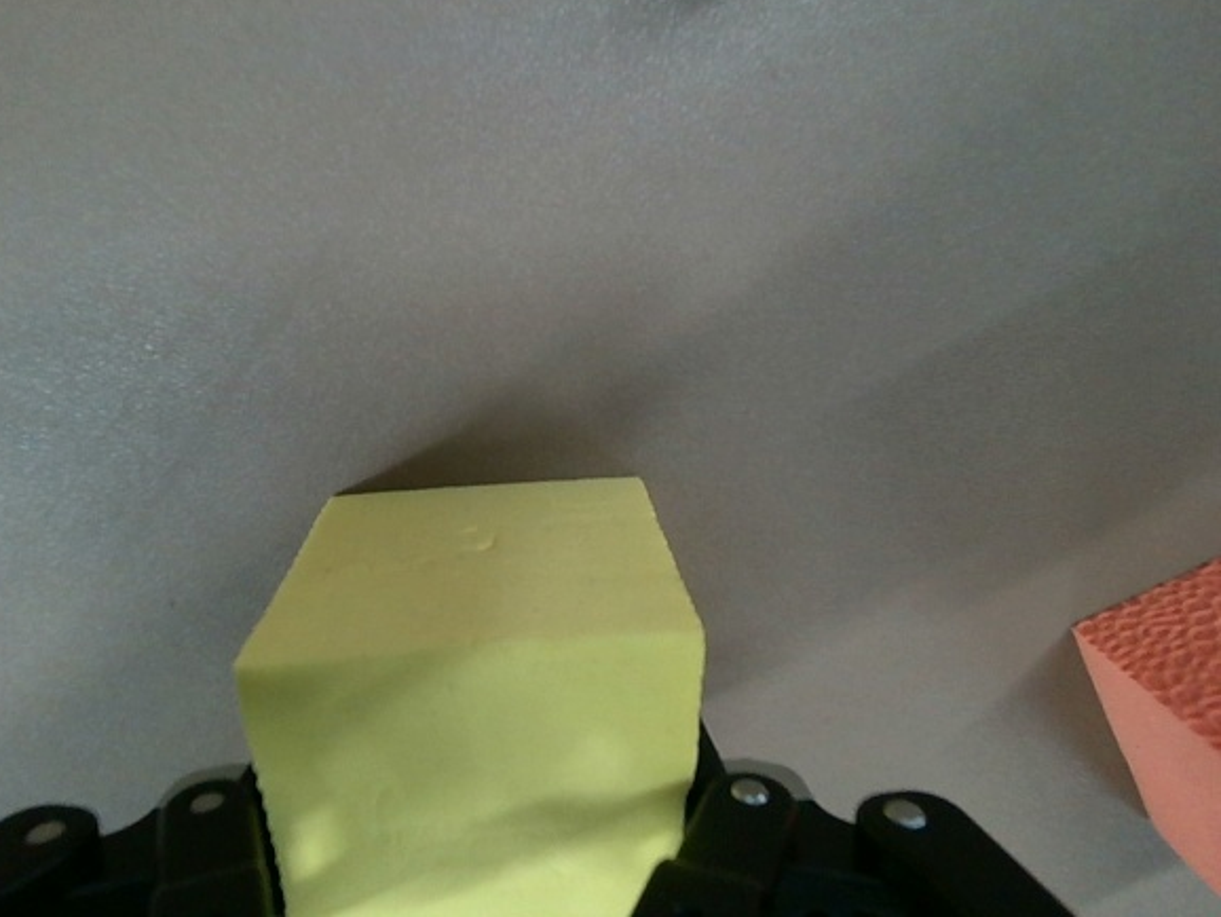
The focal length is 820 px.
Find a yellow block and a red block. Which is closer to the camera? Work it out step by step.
Yellow block: at (472, 662), depth ≈ 10.5 cm
Red block: at (1152, 647), depth ≈ 16.6 cm
Comparison: 10.5 < 16.6
Closer to the camera: yellow block
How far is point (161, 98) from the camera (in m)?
0.141
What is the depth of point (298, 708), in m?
0.104
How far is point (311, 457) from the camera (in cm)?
16.0
